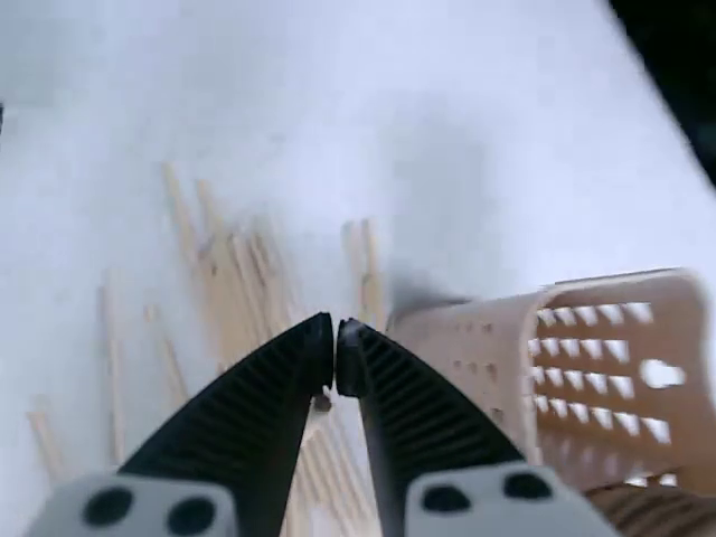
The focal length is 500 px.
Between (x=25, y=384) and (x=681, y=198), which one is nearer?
(x=25, y=384)

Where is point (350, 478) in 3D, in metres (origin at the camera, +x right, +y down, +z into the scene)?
(-0.011, 0.121, 0.292)

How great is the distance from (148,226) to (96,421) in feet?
0.349

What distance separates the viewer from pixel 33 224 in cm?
26.9

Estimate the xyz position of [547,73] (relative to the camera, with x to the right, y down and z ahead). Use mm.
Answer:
(129, -142, 367)

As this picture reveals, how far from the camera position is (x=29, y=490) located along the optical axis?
252mm

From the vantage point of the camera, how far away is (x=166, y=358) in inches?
10.89

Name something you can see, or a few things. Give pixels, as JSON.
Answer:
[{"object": "tan basket", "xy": [559, 358]}]

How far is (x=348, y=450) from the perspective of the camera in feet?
0.965

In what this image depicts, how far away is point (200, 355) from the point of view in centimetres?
28.1

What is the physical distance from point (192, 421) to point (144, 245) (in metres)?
0.214

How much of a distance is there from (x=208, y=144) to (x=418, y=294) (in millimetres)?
156

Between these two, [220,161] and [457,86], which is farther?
[457,86]

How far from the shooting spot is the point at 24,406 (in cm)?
25.7

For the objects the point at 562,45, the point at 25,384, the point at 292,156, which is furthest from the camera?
the point at 562,45

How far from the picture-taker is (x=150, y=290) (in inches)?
11.00

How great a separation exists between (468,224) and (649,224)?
144mm

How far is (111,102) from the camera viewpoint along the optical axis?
0.287 m
